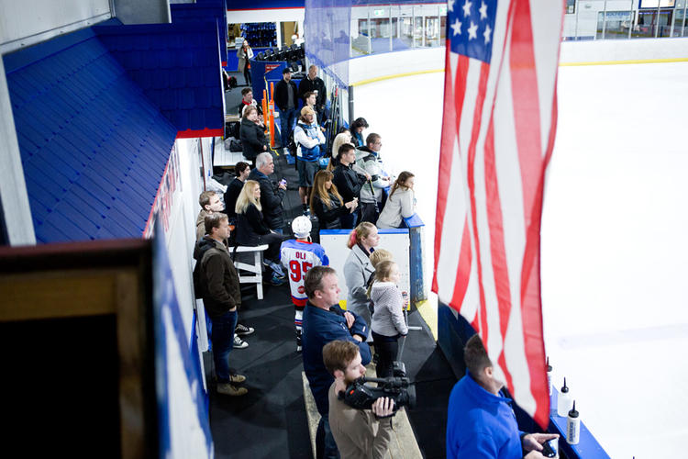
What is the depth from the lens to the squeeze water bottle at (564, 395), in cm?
377.1
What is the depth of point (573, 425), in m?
3.598
